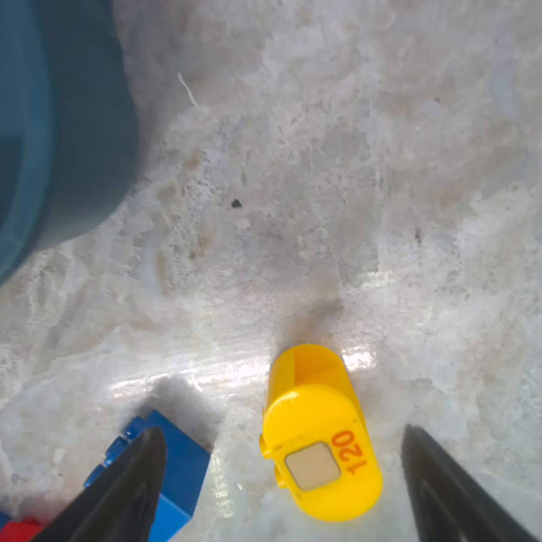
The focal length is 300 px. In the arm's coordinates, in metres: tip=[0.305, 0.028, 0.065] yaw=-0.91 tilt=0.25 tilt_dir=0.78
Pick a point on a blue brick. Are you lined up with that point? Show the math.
Blue brick: at (187, 469)
Going straight down, the gripper lands at: (283, 393)
Gap right in the picture: about -0.046 m
Gap up in the picture: about -0.048 m
Picture right, in the arm's axes = (cos(yaw), sin(yaw)) = (cos(-0.91), sin(-0.91)) = (0.614, -0.790)
Picture up, in the arm's axes = (-sin(yaw), cos(yaw)) = (0.790, 0.614)
Move = gap right * picture right + gap up * picture up = -0.046 * (0.614, -0.790) + (-0.048) * (0.790, 0.614) = (-0.066, 0.007) m
Target = tip + move = (0.305, 0.028) + (-0.066, 0.007) = (0.239, 0.035) m
Length of the move = sqrt((-0.066)^2 + 0.007^2) = 0.066 m
Lined up (within 0.02 m)? 0.066 >= 0.02, so no
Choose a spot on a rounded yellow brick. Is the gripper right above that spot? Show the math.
Rounded yellow brick: at (319, 446)
Going straight down, the gripper lands at: (283, 393)
Gap right in the picture: about 0.016 m
Gap up in the picture: about -0.022 m
Picture right, in the arm's axes = (cos(yaw), sin(yaw)) = (cos(-0.91), sin(-0.91)) = (0.614, -0.790)
Picture up, in the arm's axes = (-sin(yaw), cos(yaw)) = (0.790, 0.614)
Move = gap right * picture right + gap up * picture up = 0.016 * (0.614, -0.790) + (-0.022) * (0.790, 0.614) = (-0.008, -0.026) m
Target = tip + move = (0.305, 0.028) + (-0.008, -0.026) = (0.297, 0.002) m
Length of the move = sqrt((-0.008)^2 + (-0.026)^2) = 0.027 m
Lined up (within 0.02 m)? 0.027 >= 0.02, so no
